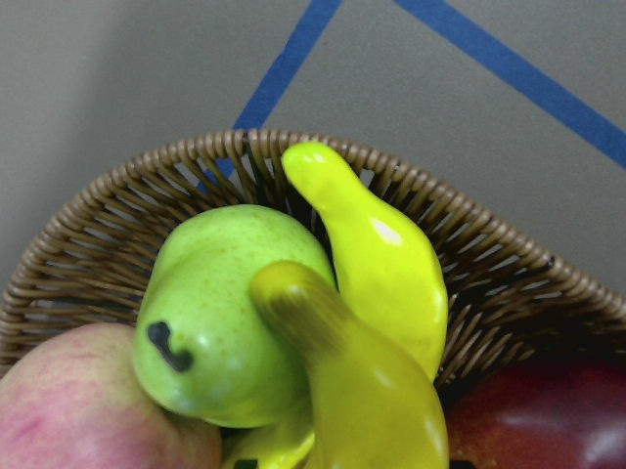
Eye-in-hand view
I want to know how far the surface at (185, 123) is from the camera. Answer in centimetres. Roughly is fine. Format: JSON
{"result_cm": 19}
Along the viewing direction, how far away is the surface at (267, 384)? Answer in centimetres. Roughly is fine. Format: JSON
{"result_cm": 12}
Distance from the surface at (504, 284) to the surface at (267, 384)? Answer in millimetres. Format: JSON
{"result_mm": 92}
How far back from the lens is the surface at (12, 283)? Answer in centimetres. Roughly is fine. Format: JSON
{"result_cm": 17}
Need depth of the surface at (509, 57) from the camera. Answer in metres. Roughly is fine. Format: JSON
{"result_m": 0.17}
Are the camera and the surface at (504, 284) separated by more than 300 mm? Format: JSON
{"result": false}
